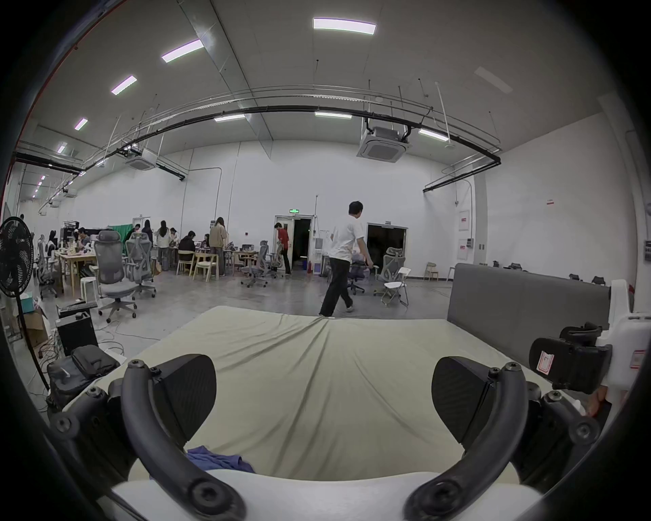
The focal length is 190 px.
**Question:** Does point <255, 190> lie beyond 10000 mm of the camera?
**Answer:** no

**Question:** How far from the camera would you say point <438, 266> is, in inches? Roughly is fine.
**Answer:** 287 in

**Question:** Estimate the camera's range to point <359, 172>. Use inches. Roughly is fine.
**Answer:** 275 in

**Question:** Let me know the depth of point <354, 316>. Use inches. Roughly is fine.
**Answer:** 117 in

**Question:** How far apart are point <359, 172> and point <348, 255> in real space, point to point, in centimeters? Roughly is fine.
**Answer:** 542 cm

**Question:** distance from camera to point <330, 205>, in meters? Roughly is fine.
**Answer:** 7.07 m

